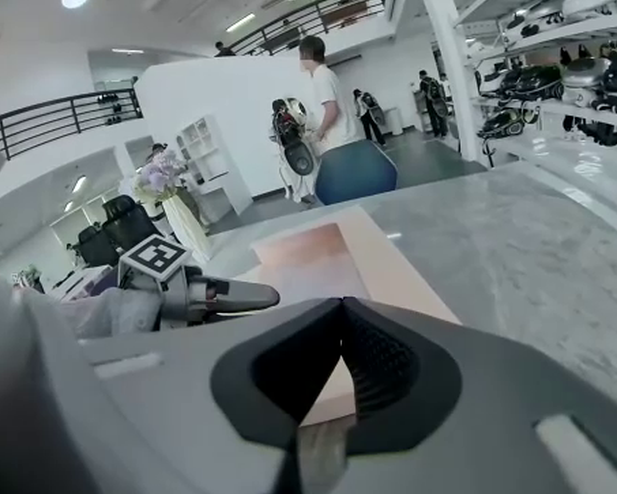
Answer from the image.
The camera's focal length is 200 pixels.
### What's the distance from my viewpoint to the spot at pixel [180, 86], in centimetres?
299.1 centimetres

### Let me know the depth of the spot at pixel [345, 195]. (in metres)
1.027 metres

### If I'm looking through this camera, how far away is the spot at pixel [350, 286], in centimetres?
27.1 centimetres

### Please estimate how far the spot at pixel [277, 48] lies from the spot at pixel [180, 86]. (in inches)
95.9 inches

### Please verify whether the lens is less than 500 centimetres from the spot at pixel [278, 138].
yep

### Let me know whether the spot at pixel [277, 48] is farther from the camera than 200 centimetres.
yep

